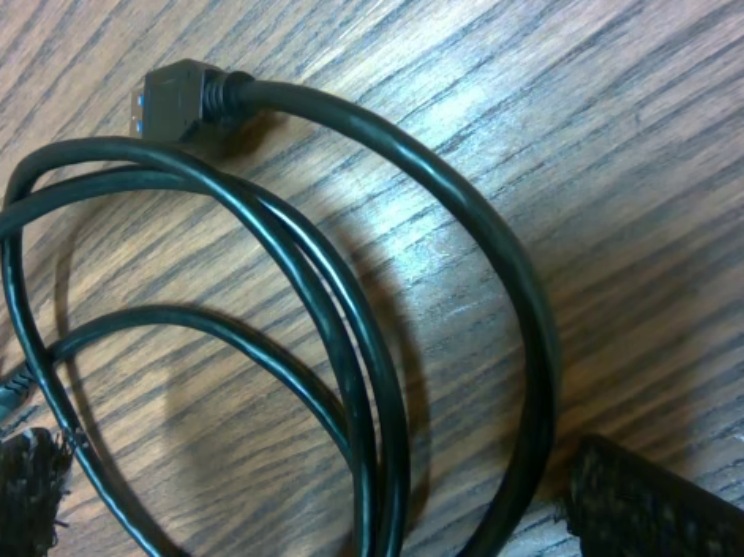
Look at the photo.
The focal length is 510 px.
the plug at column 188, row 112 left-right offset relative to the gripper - Left: 2.8 cm.
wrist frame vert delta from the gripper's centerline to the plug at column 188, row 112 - Up: 5.7 cm.
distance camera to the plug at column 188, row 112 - 10.5 cm.
